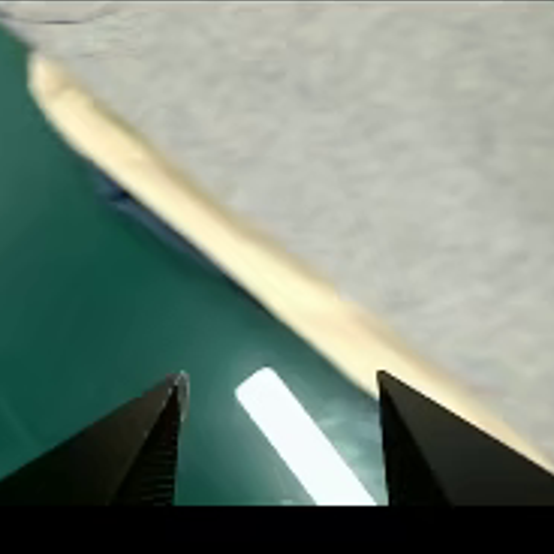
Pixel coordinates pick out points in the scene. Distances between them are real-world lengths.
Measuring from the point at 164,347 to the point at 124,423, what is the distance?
284mm

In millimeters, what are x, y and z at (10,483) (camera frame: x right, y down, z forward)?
(-43, 33, 109)

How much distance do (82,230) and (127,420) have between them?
0.317 metres

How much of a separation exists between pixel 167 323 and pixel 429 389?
6.23 inches

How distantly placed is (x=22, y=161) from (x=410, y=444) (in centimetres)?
38.4

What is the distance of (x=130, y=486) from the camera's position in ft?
0.413

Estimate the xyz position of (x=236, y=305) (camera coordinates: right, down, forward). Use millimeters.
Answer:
(-24, 17, 405)

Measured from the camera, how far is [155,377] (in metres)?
0.413

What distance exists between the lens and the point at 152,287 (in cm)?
41.8

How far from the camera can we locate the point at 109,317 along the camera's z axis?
0.426m

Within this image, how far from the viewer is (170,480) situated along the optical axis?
15.6 cm

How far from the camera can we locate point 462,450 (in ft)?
0.394

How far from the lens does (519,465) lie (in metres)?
0.114

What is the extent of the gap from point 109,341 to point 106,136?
125 millimetres

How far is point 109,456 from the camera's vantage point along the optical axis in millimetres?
120

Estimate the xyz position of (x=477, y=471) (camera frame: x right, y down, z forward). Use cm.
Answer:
(3.2, 3.1, 11.2)

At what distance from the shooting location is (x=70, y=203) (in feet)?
1.430

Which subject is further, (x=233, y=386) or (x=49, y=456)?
(x=233, y=386)

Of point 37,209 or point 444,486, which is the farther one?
point 37,209

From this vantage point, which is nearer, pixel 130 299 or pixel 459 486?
pixel 459 486

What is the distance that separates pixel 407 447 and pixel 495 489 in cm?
3.2
